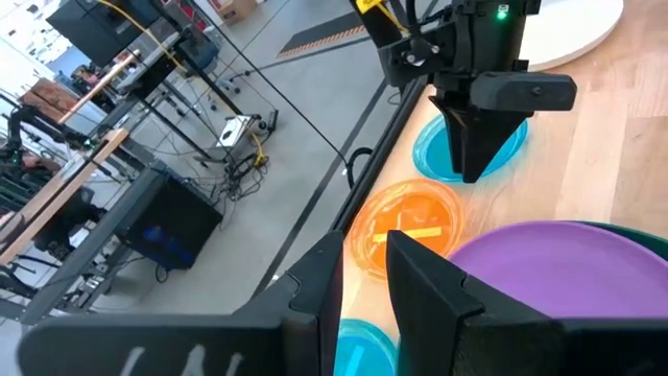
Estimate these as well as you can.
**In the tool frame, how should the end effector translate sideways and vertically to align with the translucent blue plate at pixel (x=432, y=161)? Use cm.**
13.1 centimetres to the right, 7.5 centimetres down

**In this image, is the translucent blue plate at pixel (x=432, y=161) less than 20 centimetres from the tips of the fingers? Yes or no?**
no

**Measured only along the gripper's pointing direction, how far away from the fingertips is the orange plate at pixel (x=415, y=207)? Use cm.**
33.7 centimetres

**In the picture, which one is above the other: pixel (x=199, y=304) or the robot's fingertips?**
the robot's fingertips

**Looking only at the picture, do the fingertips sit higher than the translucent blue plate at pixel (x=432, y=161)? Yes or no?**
no

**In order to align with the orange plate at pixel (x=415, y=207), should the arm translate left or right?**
right

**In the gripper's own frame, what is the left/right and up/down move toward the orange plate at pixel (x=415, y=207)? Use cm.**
9.8 centimetres to the right, 12.5 centimetres down

